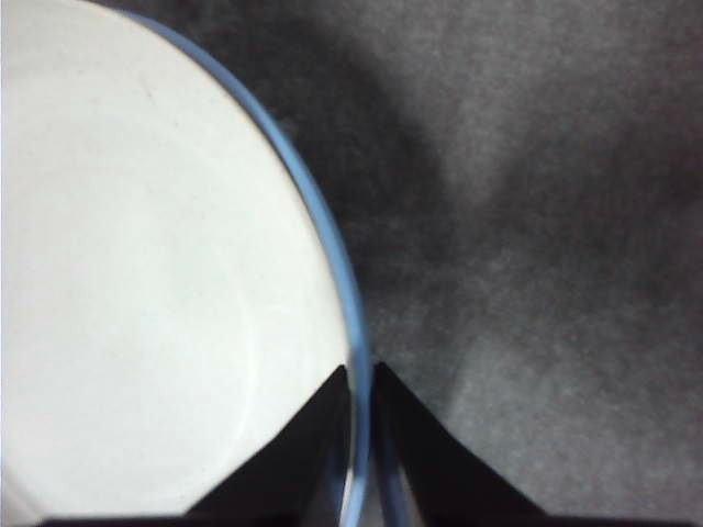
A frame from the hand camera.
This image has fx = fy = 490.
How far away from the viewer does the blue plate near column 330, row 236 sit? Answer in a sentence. The range from the camera to the blue plate near column 330, row 236 is 13.0 cm.
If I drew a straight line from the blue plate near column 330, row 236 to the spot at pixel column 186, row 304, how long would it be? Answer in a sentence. As the crow flies, the blue plate near column 330, row 236 to the spot at pixel column 186, row 304 is 5.8 cm.
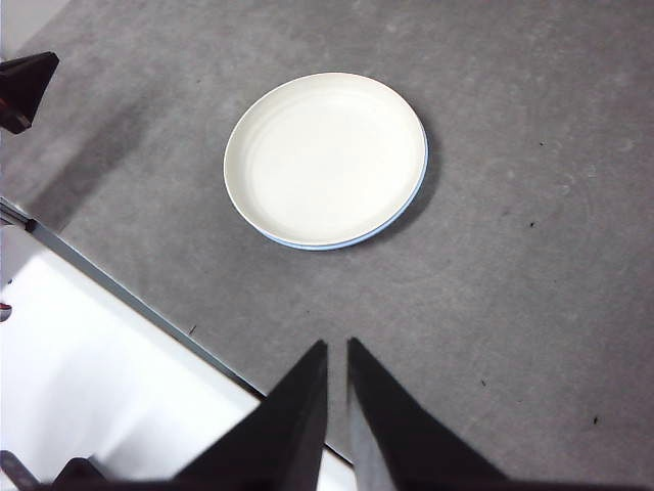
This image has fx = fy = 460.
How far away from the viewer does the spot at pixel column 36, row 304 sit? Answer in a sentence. The range from the camera to the spot at pixel column 36, row 304 is 49.1 cm.
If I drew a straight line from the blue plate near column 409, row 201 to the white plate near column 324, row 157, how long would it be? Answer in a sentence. As the crow flies, the blue plate near column 409, row 201 to the white plate near column 324, row 157 is 11.0 cm.
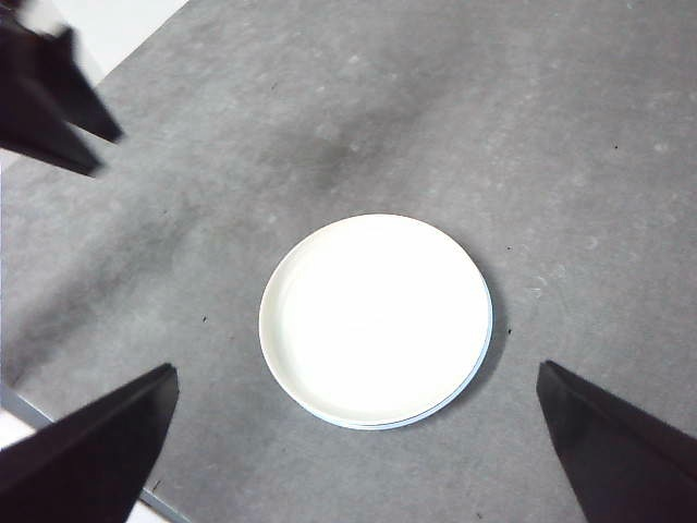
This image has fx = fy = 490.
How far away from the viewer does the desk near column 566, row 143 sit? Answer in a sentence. The range from the camera to the desk near column 566, row 143 is 52.4 cm.
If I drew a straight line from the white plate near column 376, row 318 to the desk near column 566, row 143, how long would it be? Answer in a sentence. As the crow flies, the white plate near column 376, row 318 to the desk near column 566, row 143 is 28.1 cm.
